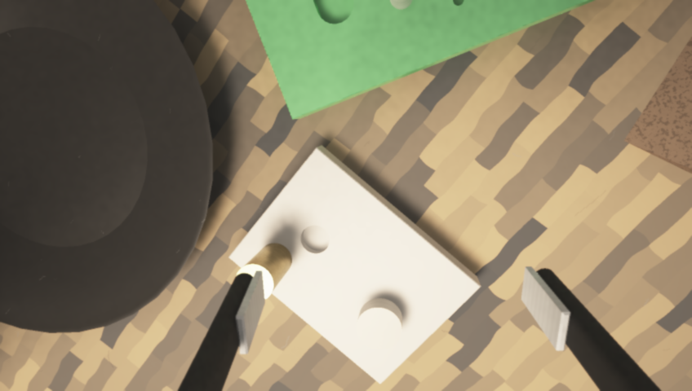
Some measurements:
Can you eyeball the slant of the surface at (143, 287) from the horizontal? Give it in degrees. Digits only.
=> 24
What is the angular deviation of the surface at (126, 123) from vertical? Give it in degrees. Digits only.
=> 90
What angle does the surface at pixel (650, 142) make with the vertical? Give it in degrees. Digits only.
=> 62
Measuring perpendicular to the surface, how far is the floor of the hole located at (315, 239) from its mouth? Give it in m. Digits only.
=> 0.005
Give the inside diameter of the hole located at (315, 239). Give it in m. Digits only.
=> 0.016
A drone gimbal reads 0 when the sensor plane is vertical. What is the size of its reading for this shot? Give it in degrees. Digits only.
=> 76
